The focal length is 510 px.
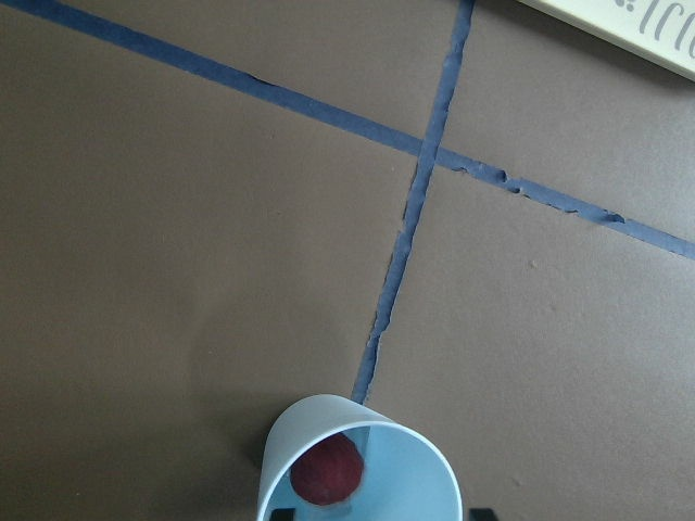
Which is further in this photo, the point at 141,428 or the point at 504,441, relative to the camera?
the point at 504,441

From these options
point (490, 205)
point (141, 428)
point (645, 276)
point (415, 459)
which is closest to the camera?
point (415, 459)

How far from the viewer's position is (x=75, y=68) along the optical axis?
9.18 inches

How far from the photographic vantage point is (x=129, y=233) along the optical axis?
23.9 cm

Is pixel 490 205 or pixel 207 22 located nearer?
pixel 207 22

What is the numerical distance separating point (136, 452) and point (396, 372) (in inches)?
5.31

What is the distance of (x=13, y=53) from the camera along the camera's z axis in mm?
226

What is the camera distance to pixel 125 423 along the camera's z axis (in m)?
0.239

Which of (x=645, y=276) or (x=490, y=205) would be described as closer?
(x=490, y=205)

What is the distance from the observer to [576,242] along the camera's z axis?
0.301 m

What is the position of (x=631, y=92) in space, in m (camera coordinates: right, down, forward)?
(0.175, -0.106, 0.311)

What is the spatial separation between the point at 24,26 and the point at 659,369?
39.5 cm

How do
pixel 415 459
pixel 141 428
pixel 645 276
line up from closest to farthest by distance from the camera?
pixel 415 459 → pixel 141 428 → pixel 645 276

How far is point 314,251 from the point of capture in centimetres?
26.1

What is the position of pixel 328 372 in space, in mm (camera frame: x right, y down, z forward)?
(-10, 57, 264)

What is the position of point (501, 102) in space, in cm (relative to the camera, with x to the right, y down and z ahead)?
(8.7, -9.2, 28.8)

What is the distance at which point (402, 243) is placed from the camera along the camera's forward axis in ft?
0.898

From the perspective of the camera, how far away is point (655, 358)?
31.6 centimetres

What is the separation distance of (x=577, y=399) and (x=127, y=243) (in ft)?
0.871

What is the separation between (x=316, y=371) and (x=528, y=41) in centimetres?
22.3

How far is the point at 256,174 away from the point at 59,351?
4.87 inches

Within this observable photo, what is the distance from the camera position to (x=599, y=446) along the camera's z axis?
30.6 centimetres

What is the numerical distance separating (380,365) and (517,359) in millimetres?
83
